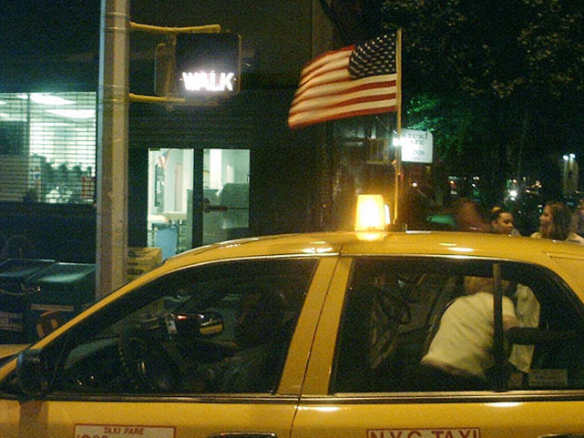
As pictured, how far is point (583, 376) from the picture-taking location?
279cm

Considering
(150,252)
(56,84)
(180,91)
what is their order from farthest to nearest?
(56,84), (150,252), (180,91)

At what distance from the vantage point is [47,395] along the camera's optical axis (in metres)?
2.94

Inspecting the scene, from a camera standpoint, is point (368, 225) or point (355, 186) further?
point (355, 186)

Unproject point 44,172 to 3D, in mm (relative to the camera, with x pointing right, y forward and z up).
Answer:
(-4163, 12687, 781)

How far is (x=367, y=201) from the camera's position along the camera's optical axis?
4.25 metres

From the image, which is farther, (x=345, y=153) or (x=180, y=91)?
(x=345, y=153)

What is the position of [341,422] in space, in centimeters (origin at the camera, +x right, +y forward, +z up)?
(17, 270, -72)

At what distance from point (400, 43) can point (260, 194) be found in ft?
20.2

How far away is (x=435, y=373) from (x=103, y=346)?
5.27 ft

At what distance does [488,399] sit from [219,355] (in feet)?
4.99

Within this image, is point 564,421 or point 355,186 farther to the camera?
point 355,186

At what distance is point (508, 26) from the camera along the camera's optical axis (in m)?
17.7

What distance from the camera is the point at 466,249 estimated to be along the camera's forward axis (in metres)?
3.03

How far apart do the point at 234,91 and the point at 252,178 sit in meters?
4.73

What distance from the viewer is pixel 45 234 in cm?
1269

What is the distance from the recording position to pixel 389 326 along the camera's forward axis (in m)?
3.27

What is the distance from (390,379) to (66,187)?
34.8ft

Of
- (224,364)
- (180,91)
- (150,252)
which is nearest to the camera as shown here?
(224,364)

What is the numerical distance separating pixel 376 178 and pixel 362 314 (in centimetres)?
1213

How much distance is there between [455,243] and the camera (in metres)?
3.11

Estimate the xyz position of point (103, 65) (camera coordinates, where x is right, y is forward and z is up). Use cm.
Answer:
(-146, 584, 119)

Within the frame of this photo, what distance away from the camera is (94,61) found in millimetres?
12426
